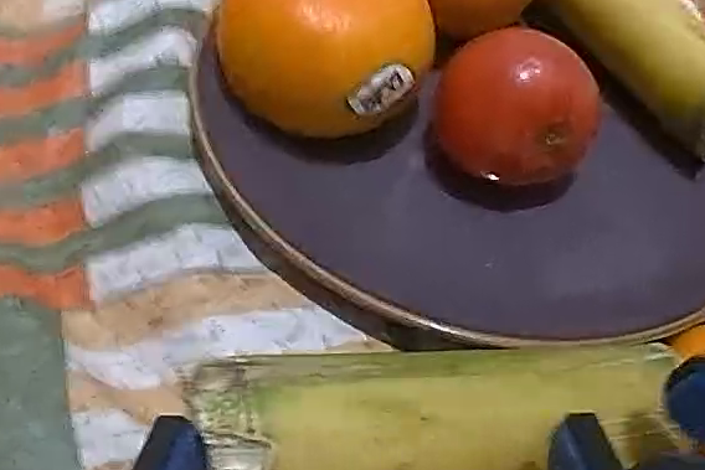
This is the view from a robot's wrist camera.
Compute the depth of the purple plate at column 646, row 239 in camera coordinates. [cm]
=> ~21.7 cm
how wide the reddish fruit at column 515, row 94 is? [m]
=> ~0.045 m
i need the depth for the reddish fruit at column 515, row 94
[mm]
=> ~195 mm
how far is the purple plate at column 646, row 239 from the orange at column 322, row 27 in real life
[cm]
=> ~11.2 cm
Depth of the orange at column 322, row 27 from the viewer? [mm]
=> ~193 mm
